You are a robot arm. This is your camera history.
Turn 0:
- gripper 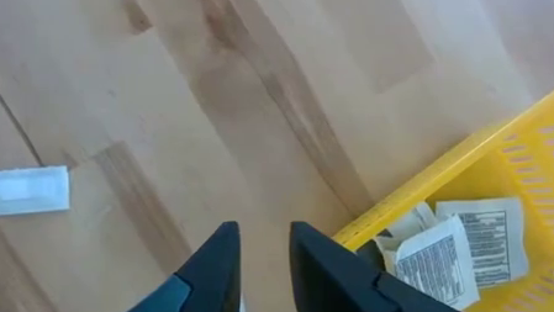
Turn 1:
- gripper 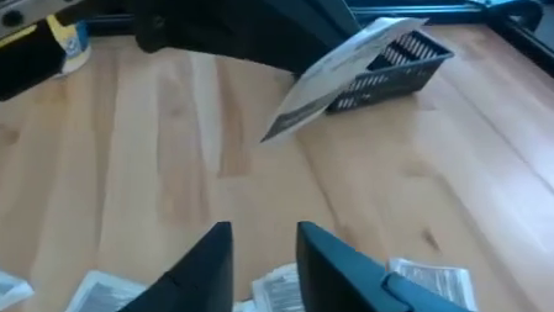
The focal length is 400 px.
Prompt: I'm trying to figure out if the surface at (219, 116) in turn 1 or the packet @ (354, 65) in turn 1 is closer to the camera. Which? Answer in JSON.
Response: {"answer": "packet @ (354, 65) in turn 1"}

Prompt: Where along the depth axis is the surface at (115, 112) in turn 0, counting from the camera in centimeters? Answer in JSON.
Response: {"answer_cm": 20.4}

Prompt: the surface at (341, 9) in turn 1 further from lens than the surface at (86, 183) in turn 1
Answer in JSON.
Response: {"answer": false}

